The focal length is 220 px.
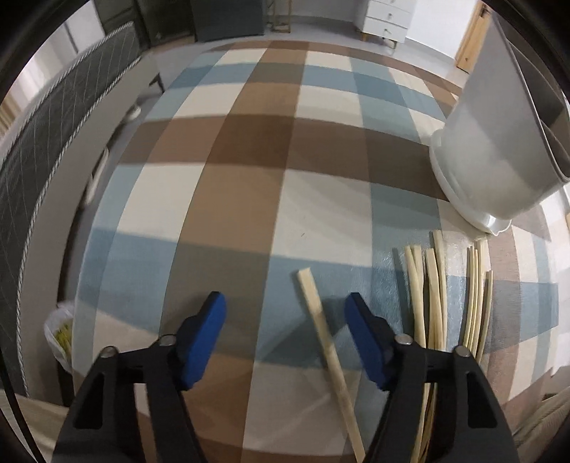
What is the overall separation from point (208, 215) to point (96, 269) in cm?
10.6

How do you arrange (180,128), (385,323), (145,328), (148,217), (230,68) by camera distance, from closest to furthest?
(385,323)
(145,328)
(148,217)
(180,128)
(230,68)

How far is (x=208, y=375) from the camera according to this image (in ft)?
0.349

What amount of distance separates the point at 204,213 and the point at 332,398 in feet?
0.466

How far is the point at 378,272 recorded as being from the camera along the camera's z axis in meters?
0.127

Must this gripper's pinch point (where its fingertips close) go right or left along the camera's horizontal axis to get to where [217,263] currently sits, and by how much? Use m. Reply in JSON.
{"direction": "left", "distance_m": 0.040}

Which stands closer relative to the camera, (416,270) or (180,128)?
(416,270)

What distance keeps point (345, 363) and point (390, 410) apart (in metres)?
0.072

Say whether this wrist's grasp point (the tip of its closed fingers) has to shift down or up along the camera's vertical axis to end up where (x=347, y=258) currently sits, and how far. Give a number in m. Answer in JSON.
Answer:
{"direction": "up", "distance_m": 0.025}

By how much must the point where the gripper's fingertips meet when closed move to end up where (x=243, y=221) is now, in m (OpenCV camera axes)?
(-0.026, -0.048, 0.007)

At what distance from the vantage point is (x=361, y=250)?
5.19 inches

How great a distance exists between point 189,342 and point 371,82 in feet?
1.008

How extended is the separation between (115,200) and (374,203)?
209mm

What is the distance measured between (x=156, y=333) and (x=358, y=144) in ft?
0.670

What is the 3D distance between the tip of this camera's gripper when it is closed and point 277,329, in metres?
0.020

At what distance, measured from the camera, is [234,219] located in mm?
138

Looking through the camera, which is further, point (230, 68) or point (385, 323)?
point (230, 68)

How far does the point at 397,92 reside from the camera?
0.200 metres

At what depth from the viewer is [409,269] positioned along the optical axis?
4.87 inches

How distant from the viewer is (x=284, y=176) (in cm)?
14.9

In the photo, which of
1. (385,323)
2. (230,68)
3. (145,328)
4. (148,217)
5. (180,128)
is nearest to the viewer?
(385,323)

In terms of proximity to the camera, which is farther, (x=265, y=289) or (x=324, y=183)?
(x=324, y=183)

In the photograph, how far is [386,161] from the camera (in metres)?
0.157

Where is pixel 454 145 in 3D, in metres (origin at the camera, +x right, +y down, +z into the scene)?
(0.127, -0.073, 0.115)

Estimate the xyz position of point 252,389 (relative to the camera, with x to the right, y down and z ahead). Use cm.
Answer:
(-1.8, 8.4, 10.4)

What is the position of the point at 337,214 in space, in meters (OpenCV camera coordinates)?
(0.035, -0.018, 0.140)

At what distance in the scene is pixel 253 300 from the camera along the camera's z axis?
122mm
